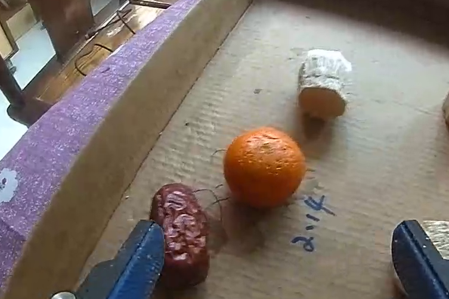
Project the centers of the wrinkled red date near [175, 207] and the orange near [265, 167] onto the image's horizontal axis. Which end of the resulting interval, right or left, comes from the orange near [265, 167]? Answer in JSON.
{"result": "right"}

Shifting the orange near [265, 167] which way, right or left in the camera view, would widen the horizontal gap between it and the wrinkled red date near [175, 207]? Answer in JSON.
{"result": "right"}

